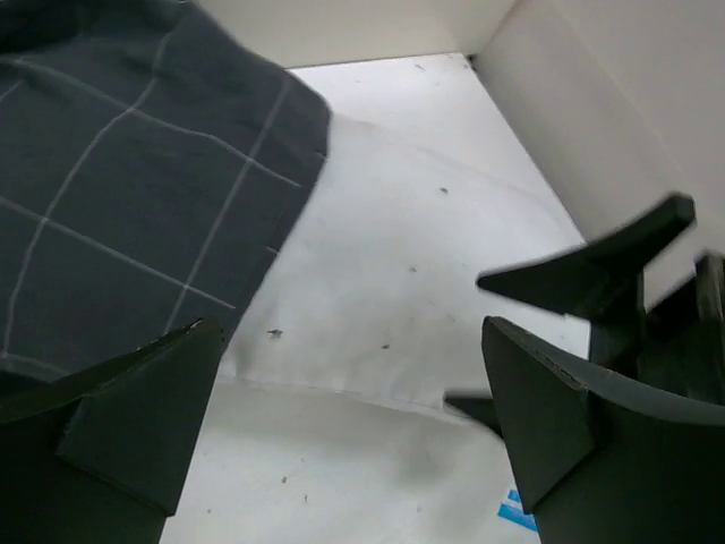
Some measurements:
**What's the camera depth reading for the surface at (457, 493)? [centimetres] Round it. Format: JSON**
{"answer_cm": 47}

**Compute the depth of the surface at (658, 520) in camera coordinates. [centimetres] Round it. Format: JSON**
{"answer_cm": 6}

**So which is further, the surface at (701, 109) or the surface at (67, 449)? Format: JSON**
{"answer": "surface at (701, 109)"}

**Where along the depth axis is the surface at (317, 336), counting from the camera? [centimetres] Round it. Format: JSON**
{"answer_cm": 47}

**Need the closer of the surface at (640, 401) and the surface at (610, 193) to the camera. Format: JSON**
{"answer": "surface at (640, 401)"}

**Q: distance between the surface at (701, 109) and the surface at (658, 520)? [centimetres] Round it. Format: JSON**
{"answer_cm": 68}

